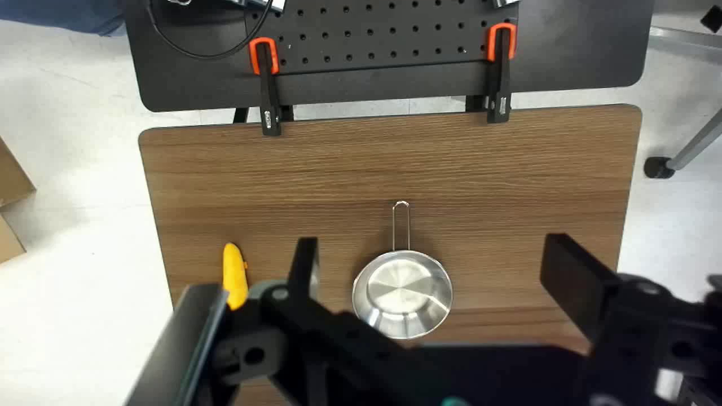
<question>What's the depth to the black perforated bench at (383, 44) in millimetres? No need to be exact.</question>
<answer>466</answer>
<question>Find the depth of point (96, 325). I need it in millimetres. No need to be exact.</question>
<answer>1463</answer>
<question>hey which is further back, the carrot at (233, 272) or point (318, 313)</question>
<answer>carrot at (233, 272)</answer>
<question>Point (28, 232) or point (432, 341): which one is nearer the camera?</question>
<answer>point (432, 341)</answer>
<question>Depth comparison between the pan at (401, 290) and point (308, 288): which is farther?</question>
<answer>pan at (401, 290)</answer>
<question>How far is point (674, 95) from me, looking through this camera in millimetres? No need to be exact.</question>
<answer>1166</answer>
